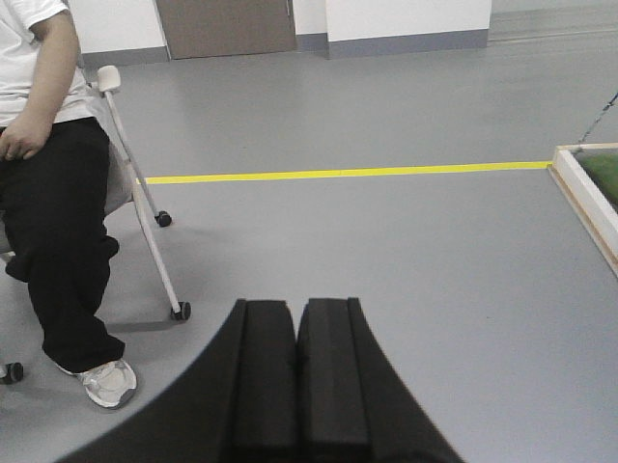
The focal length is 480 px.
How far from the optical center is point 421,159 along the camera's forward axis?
6.214 feet

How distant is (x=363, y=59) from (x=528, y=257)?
195.1 centimetres

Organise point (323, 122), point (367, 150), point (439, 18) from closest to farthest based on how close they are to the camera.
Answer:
point (367, 150)
point (323, 122)
point (439, 18)

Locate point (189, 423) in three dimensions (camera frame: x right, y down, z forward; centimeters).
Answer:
(-1.8, 3.6, 8.0)

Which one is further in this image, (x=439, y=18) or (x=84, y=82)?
(x=439, y=18)

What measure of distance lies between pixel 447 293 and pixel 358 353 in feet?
4.14

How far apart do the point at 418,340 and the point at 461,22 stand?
231.5 centimetres

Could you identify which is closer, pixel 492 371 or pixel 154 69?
pixel 492 371

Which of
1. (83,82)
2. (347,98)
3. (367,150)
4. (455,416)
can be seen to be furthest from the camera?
(347,98)

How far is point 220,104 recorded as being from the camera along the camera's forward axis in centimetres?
263.2

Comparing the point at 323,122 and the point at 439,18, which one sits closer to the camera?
the point at 323,122

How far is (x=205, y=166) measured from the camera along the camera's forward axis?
80.48 inches

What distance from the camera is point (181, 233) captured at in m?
1.65

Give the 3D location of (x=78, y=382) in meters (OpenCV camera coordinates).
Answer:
(-0.543, 0.428, 1.181)

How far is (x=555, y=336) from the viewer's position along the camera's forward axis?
114.1cm

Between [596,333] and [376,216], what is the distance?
0.70 metres

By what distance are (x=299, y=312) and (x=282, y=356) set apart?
1.24 m

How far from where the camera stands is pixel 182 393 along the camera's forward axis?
88mm

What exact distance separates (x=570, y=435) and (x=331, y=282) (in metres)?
0.66

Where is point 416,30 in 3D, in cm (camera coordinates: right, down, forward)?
(70.6, -107.9, 292.3)

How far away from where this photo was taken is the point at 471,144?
6.428 ft

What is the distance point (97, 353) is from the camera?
3.576 feet

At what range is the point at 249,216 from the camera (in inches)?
66.68
